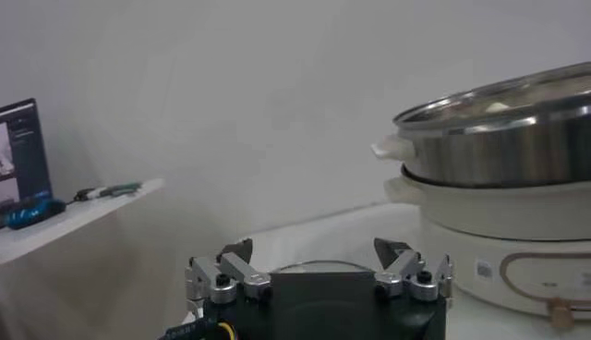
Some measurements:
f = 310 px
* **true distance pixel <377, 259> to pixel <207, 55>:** 57.1 cm.
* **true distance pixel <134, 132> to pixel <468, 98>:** 74.2 cm.
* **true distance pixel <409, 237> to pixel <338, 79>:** 36.9 cm.
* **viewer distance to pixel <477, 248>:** 31.7 cm.
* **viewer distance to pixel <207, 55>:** 70.2 cm.
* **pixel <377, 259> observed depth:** 50.8 cm.
